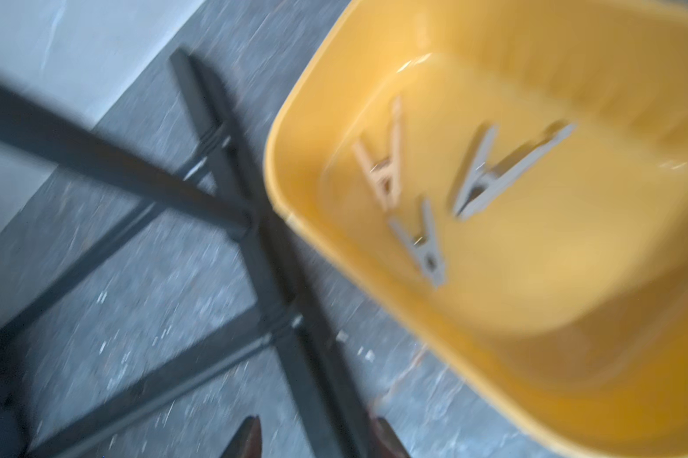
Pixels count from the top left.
**Question:** fingertips to the bin seen at (573, 281), forward component along the gripper's axis only, in cm? Digits only.
**Answer:** 8.8

**Question:** Does aligning the hand with the bin seen at (573, 281) involve moving right? True or false?
**Answer:** True.

